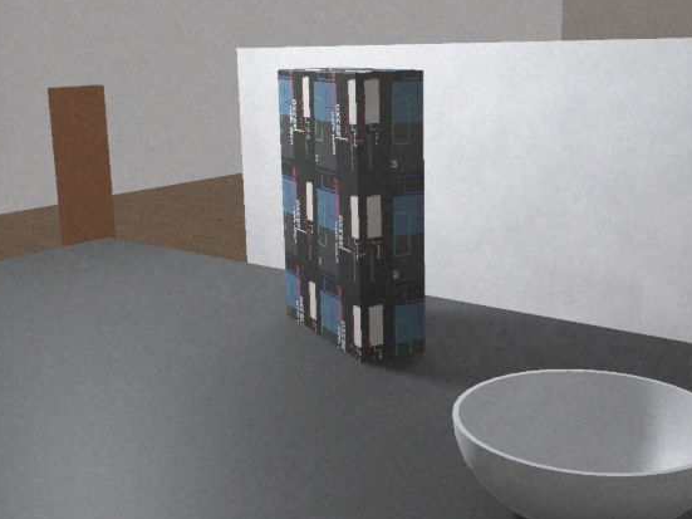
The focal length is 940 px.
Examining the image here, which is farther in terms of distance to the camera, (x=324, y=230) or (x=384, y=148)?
(x=324, y=230)

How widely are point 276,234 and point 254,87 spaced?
0.724ft

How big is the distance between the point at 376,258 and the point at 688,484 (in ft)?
1.090

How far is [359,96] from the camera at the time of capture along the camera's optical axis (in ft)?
2.248

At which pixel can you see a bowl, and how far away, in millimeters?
(592, 440), 546 millimeters

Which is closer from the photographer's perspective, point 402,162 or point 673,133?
point 402,162

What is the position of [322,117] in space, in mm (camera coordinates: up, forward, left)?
(112, 742, 19)

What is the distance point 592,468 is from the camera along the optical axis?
1.753 ft

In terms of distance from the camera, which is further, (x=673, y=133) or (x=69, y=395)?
(x=673, y=133)

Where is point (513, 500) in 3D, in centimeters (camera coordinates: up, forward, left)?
(-11.7, 45.6, -8.1)

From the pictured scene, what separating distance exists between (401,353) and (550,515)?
1.007 feet

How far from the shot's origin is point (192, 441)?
0.595 meters

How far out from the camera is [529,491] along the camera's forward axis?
442mm

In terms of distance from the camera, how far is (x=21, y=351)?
780mm

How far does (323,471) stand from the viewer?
1.801 ft

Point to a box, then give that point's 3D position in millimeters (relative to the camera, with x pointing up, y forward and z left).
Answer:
[354,206], at (40, 707, -7)

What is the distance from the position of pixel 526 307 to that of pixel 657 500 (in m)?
0.737

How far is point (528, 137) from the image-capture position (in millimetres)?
1115

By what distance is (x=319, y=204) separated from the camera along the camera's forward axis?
2.515 ft
